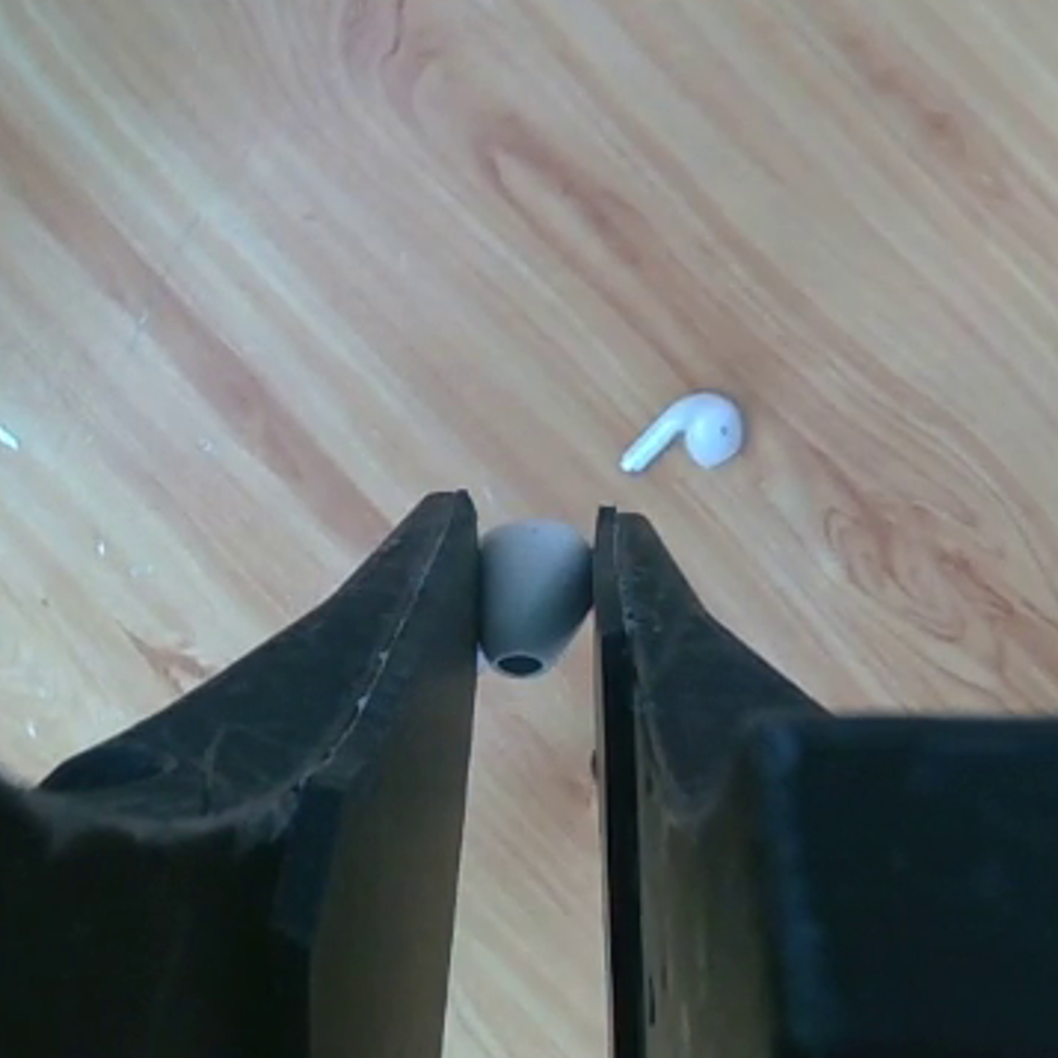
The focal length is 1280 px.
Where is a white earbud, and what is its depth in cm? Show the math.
Pixel: (709, 431)
Edges: (645, 434), (742, 427)
Size in the image = √((742 - 645)² + (434 - 427)²) = 97 px
Physical size ≈ 2.4 cm
Distance = focal length · physical size / size in the image = 1280 · 2.4 / 97 = 31.7 cm
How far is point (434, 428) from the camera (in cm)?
32.7
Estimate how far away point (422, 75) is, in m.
0.319
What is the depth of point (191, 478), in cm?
33.2
